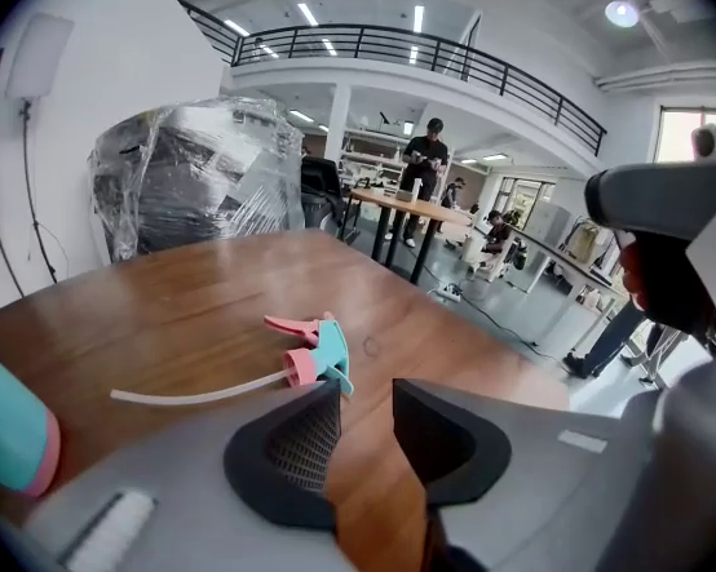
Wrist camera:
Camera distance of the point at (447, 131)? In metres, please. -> around 3.221 m
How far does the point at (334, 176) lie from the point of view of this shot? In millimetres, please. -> around 1225 mm
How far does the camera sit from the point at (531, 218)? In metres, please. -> around 3.433 m
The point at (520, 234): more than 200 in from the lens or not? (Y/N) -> N
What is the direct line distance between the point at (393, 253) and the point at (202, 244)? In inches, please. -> around 67.8 in
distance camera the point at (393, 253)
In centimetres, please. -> around 189.1 cm
